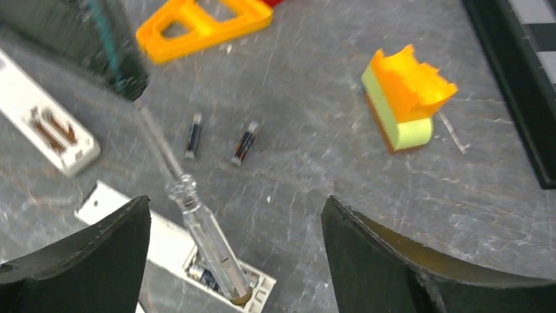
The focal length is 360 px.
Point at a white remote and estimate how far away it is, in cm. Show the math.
Location: (35, 112)
Edges: (12, 122), (43, 91)
Size in the image = √((43 − 12)² + (122 − 91)²) = 44 px
True size ≈ 3.6 cm
Distance = focal length × true size ÷ size in the image = 360 × 3.6 ÷ 44 = 29.5 cm
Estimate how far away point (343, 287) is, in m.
0.118
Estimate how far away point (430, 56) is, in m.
0.366
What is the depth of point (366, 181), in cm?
30.4
